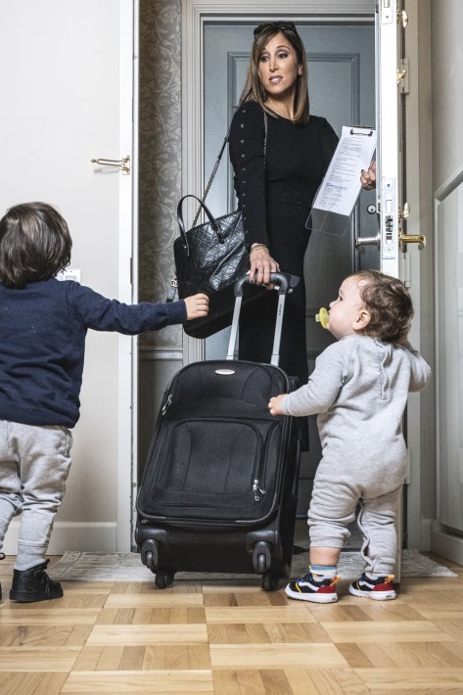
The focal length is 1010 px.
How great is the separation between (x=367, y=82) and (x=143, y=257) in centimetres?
122

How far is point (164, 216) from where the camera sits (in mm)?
4171

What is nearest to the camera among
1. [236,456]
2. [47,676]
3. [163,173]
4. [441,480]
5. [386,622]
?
[47,676]

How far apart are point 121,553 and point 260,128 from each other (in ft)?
4.26

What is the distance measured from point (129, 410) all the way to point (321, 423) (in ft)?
2.83

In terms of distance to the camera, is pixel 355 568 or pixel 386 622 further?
pixel 355 568

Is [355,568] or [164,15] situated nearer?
[355,568]

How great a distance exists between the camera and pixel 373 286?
7.47 feet

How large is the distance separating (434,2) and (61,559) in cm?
202

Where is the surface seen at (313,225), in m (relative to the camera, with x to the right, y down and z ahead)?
(0.24, -0.36, 2.95)

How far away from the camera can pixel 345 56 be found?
14.0ft

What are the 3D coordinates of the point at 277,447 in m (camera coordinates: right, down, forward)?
(0.11, 0.23, 2.36)

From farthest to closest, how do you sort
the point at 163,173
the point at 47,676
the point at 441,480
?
the point at 163,173 → the point at 441,480 → the point at 47,676

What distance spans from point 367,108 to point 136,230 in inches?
62.9

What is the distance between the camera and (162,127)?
420cm

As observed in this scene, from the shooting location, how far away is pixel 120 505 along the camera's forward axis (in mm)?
3038

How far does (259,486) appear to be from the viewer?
2.30m

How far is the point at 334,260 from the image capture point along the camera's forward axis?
4.22 metres

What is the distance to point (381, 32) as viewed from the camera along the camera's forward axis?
238 centimetres

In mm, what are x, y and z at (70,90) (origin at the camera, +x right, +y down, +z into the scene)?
(-495, -791, 3077)

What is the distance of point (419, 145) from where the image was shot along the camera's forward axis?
3119 mm

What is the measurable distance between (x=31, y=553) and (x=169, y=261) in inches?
81.0

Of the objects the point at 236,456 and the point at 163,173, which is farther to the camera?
the point at 163,173
